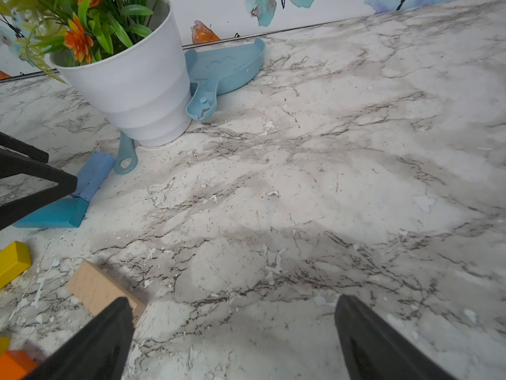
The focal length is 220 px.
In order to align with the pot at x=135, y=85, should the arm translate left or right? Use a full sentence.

For alignment with the pot, the direction of travel is left.

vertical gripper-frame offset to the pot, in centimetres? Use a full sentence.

In the end effector's frame, the pot's up/down displacement from the approach line is 7.4cm up.

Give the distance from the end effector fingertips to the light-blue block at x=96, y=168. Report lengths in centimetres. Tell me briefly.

Distance from the fingertips to the light-blue block at x=96, y=168: 24.8cm.

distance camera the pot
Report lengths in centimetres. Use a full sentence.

From the lens, the pot is about 20.7cm away.

